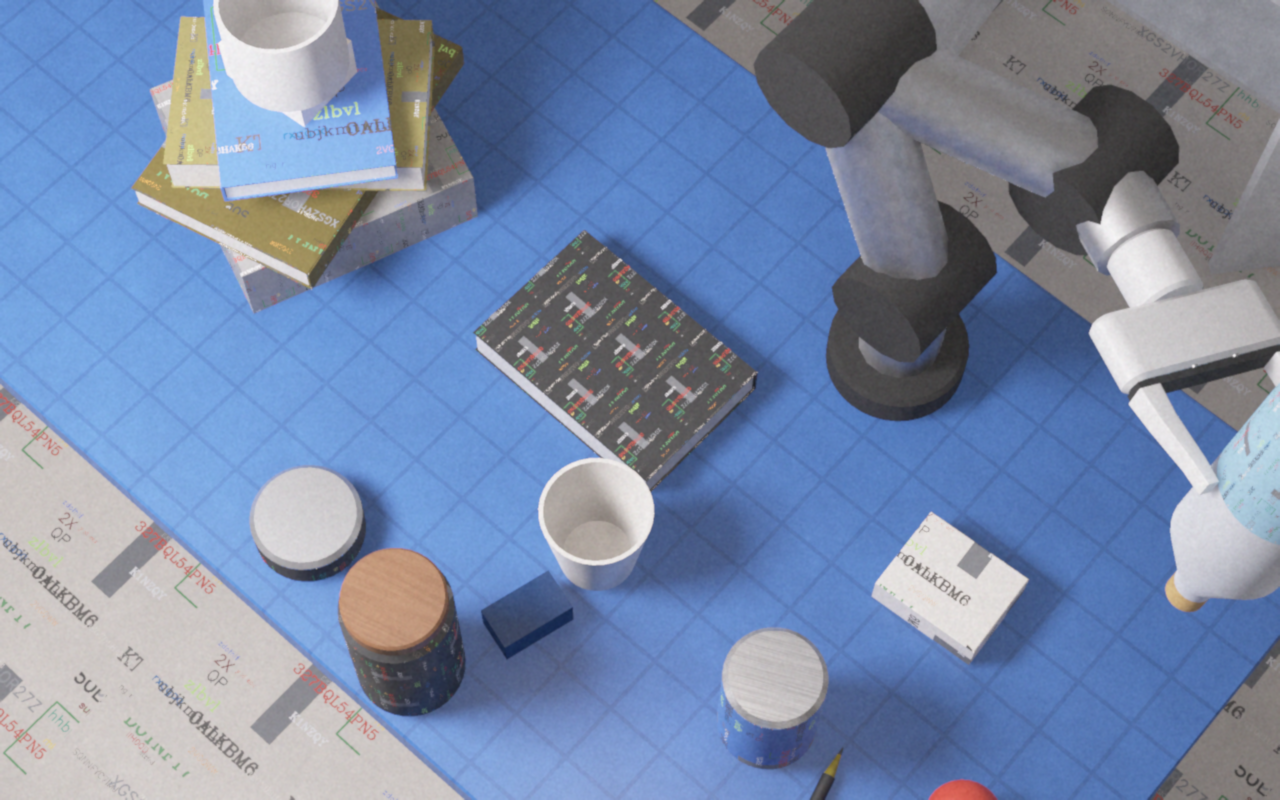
Tell me the distance between the camera and the cup at (596, 521). Answer in m.
Answer: 1.73 m
how far the jar at (402, 631) from the box at (949, 588)
Answer in m.
Answer: 0.42 m
I need to know if the jar at (402, 631) is closer than 2 m to the camera.
Answer: yes
Is the block at (527, 614) further away from the camera than the surface at (939, 7)?
Answer: no
Judging from the image, how far is the block at (527, 614) from the surface at (823, 188)? Answer in m.
Answer: 0.45 m
Find out if the box at (949, 588) is farther than 1.2 m from the camera
Answer: yes
